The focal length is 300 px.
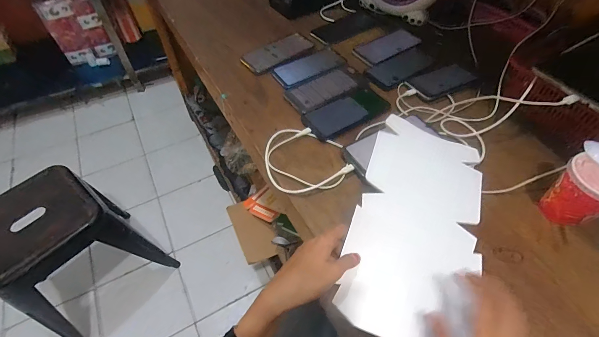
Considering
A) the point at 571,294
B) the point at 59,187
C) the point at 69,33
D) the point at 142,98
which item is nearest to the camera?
the point at 571,294

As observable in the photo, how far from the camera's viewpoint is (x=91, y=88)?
1.60 meters

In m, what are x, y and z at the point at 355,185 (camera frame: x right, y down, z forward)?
(0.089, 0.027, 0.483)

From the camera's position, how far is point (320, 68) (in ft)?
2.14

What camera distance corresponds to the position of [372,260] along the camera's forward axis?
0.40 m

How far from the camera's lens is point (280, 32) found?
2.359 ft

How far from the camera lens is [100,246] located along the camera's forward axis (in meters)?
1.21

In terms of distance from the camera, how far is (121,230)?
3.126ft

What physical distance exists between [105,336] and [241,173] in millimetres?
718

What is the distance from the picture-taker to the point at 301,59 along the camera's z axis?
671mm

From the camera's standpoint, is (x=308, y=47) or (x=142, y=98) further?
(x=142, y=98)

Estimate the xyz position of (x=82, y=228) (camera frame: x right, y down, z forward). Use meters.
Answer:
(-0.600, 0.167, 0.839)

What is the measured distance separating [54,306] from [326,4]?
52.33 inches

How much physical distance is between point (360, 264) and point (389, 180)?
138mm

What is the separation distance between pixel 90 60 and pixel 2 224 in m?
1.08

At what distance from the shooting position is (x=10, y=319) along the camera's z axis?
3.485ft

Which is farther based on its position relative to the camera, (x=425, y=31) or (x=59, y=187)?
(x=59, y=187)

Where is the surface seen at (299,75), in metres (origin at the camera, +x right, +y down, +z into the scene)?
(0.000, -0.196, 0.638)

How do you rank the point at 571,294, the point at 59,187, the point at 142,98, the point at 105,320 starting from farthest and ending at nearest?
the point at 142,98, the point at 105,320, the point at 59,187, the point at 571,294

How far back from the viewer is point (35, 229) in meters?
0.81

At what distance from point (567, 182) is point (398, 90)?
0.31m

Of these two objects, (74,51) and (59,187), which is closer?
(59,187)

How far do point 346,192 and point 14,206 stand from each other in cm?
92.3
